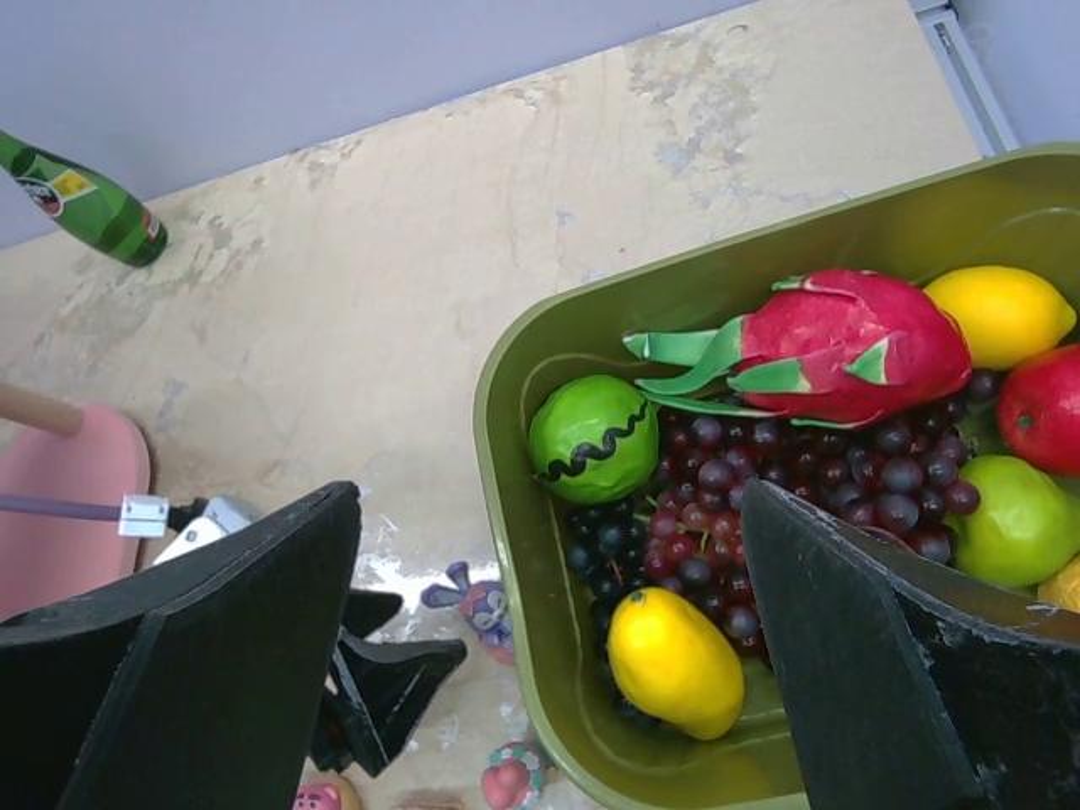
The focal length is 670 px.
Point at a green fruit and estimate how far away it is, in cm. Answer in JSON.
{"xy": [594, 434], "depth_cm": 38.7}
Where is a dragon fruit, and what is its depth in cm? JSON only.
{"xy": [849, 346], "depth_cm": 34.7}
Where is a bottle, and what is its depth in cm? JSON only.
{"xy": [85, 201], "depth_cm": 62.6}
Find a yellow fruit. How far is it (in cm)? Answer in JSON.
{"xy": [677, 667], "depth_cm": 35.5}
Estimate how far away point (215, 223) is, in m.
0.71
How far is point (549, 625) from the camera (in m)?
0.37
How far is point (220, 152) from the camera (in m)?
0.70
